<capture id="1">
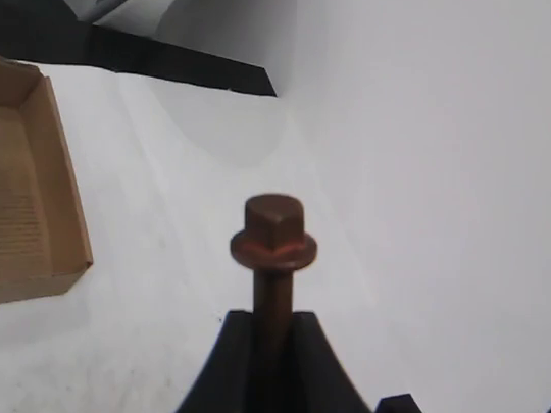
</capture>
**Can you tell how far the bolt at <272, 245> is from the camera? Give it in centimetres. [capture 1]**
9.8

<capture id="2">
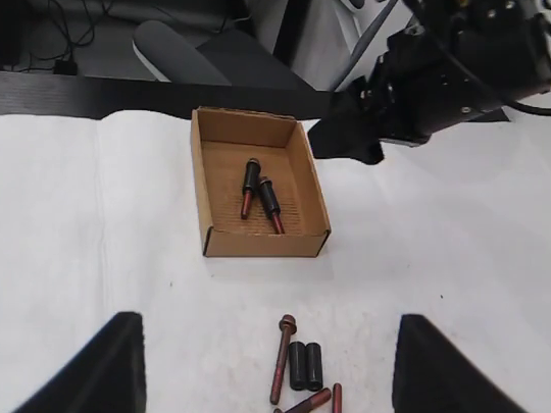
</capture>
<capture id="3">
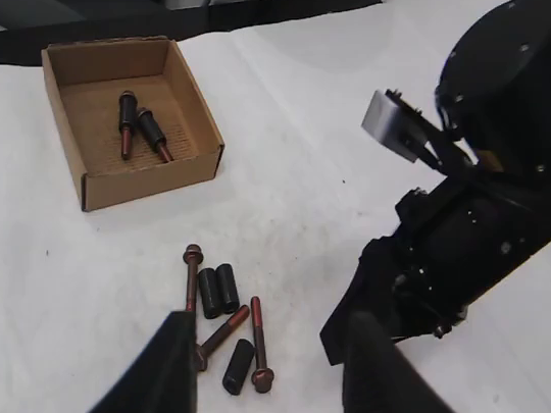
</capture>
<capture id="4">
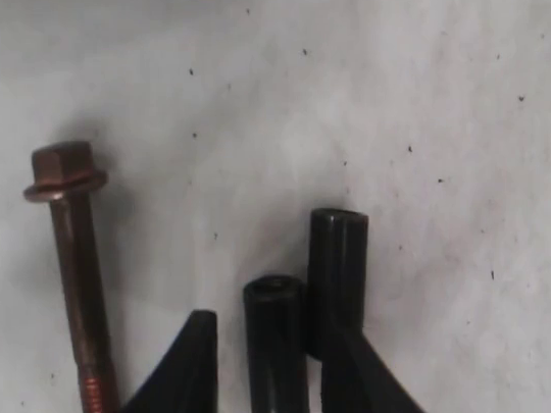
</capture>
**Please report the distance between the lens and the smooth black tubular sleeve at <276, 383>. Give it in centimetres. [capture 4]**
13.4

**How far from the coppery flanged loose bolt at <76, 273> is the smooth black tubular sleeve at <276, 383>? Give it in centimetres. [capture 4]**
5.9

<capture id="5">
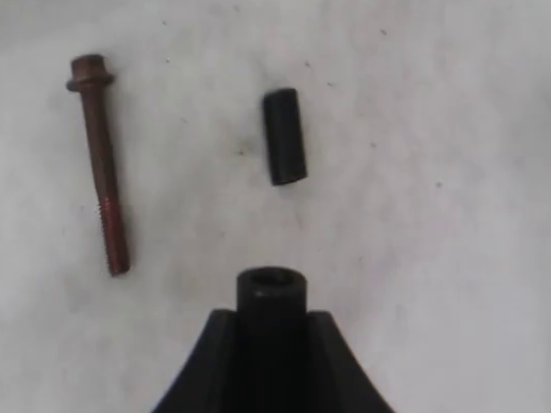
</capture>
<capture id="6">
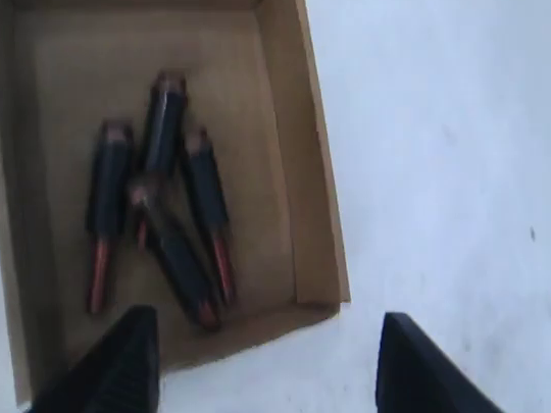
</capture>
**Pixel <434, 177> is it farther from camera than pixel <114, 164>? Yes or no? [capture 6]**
yes

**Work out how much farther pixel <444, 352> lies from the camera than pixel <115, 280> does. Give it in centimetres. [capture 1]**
15.8

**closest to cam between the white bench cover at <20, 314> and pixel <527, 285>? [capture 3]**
white bench cover at <20, 314>

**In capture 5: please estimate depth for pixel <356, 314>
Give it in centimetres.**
24.7

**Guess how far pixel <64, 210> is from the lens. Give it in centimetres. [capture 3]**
40.3

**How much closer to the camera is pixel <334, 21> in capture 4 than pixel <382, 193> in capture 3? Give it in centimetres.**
37.7

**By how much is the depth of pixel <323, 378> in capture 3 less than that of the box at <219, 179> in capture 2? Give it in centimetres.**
14.2

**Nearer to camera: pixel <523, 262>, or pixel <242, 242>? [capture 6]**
pixel <242, 242>

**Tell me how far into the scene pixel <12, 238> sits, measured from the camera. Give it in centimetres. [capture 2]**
44.9

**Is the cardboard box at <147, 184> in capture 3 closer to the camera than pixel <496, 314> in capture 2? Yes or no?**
yes

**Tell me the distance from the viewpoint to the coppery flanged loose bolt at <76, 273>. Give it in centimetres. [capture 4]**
12.0

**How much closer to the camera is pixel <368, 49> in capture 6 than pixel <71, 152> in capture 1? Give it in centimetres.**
13.6

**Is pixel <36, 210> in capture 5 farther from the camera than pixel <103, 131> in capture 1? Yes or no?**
no

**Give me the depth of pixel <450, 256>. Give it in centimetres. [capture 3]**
28.2

